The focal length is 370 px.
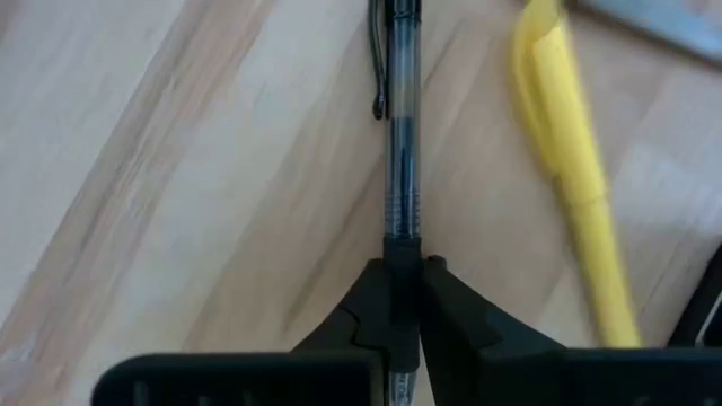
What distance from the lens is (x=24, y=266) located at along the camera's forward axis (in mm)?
104

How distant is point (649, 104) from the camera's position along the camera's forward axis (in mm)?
124

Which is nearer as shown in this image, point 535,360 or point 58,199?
point 535,360

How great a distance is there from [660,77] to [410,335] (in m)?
0.122

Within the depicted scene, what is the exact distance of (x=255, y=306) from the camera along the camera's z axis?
111 millimetres

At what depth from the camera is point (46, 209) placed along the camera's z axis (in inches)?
4.11

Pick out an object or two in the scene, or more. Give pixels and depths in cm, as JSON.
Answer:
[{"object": "barrel", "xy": [401, 230], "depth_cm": 10.6}, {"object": "yellow pen", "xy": [563, 158], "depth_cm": 11.3}, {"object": "black pen", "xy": [397, 134], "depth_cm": 10.7}]

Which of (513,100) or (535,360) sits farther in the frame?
(513,100)

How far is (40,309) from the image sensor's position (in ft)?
0.343

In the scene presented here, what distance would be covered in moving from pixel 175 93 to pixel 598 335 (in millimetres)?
156

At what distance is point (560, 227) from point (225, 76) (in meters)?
0.117

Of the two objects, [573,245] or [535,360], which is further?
[573,245]

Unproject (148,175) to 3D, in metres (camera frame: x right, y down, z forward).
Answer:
(-0.064, -0.010, 0.107)

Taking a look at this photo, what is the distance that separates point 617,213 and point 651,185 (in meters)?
0.016

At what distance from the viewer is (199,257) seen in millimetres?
109

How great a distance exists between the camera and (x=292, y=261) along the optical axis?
11.2 cm

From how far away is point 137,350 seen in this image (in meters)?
0.108

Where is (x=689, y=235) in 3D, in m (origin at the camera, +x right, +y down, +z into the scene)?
(0.114, 0.010, 0.126)
